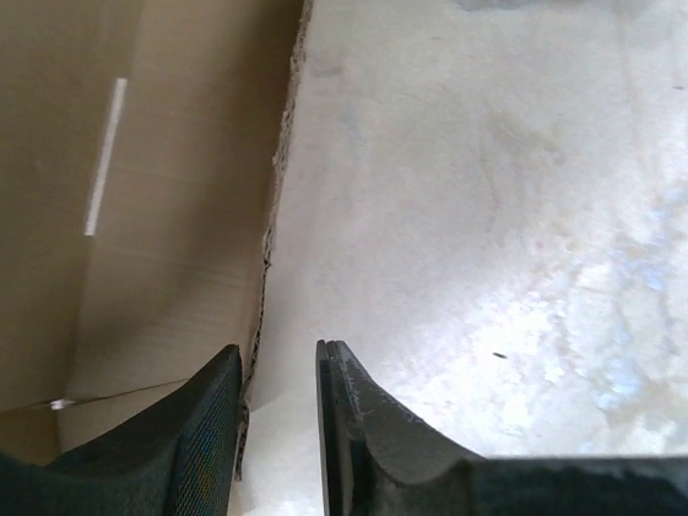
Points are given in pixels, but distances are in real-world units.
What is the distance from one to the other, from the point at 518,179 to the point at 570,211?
0.03 metres

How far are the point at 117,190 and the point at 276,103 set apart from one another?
0.223 ft

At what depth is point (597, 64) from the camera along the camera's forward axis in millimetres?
221

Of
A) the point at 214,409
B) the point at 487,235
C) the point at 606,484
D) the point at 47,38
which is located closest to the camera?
the point at 606,484

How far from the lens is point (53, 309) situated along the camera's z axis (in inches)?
6.88

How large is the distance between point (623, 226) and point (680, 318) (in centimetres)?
4.5

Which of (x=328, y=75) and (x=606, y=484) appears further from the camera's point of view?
(x=328, y=75)

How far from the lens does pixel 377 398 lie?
102 millimetres

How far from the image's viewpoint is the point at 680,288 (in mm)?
222

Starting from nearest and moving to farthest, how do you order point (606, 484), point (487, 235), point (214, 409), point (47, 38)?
point (606, 484) < point (214, 409) < point (47, 38) < point (487, 235)

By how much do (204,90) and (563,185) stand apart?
0.15 m

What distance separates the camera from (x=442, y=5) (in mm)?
213

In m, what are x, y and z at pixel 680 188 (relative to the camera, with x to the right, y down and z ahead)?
(0.139, -0.029, 0.224)

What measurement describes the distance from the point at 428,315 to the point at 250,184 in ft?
0.28

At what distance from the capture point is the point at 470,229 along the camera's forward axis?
21.0 centimetres

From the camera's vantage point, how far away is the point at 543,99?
217 millimetres

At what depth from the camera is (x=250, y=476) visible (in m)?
0.19

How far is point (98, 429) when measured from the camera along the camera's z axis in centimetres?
18.4

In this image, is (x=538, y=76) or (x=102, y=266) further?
(x=538, y=76)

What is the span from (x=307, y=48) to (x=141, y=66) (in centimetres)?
6.3

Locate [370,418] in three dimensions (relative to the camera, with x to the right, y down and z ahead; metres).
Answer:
(0.005, 0.028, 0.092)

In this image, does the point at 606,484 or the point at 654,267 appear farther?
the point at 654,267

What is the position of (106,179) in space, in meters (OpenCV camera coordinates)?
(-0.088, -0.029, 0.190)
